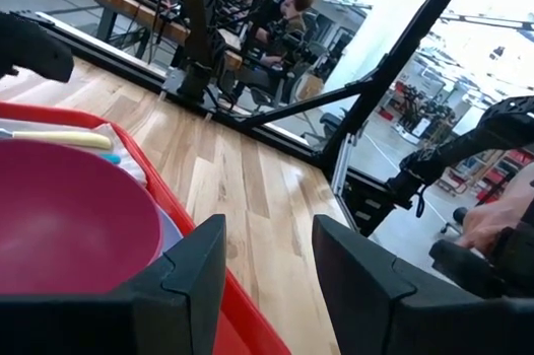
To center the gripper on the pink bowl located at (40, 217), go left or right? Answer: Left.
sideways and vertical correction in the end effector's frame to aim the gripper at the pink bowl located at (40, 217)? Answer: 164 mm to the left, then 58 mm down.
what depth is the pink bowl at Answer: 246 mm.
